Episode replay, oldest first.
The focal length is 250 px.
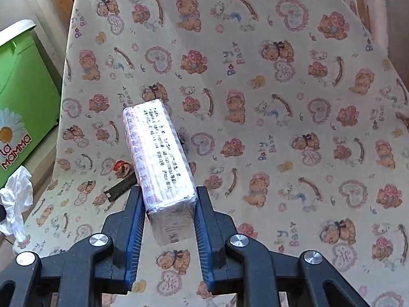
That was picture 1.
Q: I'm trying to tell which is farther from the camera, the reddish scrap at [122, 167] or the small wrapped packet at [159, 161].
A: The reddish scrap.
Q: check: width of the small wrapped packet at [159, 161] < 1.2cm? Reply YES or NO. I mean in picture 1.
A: NO.
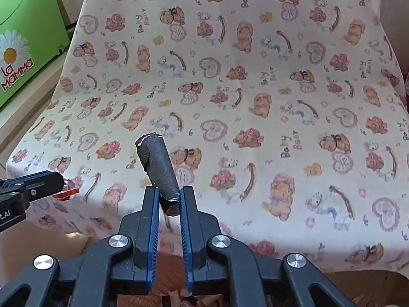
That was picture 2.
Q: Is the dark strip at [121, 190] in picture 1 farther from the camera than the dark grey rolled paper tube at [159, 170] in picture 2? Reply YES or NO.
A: YES.
